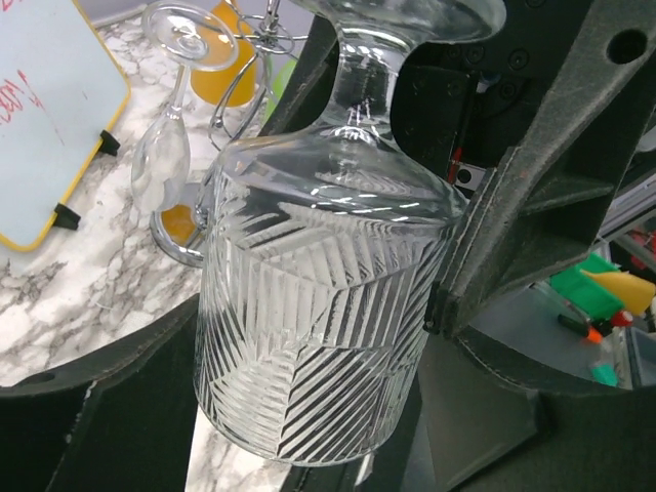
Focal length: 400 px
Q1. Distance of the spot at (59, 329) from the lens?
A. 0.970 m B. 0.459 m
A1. B.

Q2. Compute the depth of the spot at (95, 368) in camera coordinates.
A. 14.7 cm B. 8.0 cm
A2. B.

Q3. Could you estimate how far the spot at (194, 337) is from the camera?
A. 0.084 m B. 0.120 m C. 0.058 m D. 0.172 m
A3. B.

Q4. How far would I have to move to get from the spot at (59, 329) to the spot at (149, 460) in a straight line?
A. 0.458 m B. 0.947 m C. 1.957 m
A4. A.

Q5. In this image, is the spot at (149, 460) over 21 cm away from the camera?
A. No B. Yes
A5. A.

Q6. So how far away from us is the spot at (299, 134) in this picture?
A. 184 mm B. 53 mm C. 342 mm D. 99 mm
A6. D.

